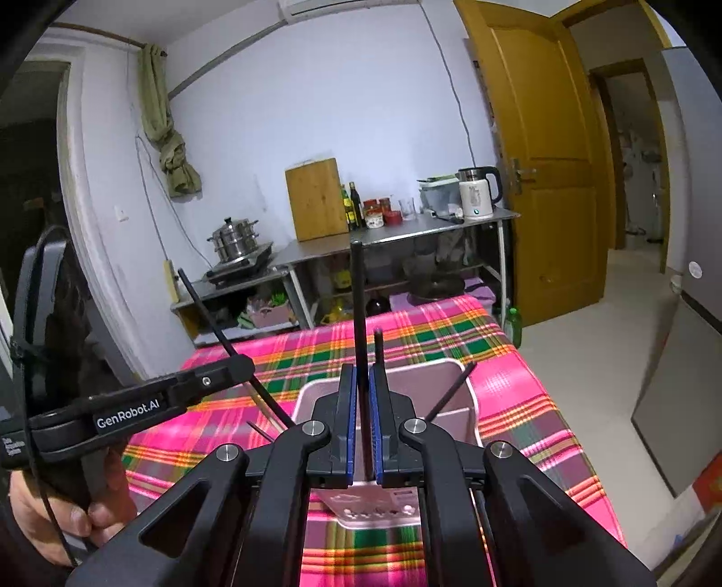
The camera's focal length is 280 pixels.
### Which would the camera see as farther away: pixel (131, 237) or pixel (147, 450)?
pixel (131, 237)

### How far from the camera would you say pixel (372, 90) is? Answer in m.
1.26

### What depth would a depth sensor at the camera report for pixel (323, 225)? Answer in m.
1.54

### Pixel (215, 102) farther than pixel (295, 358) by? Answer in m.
0.68

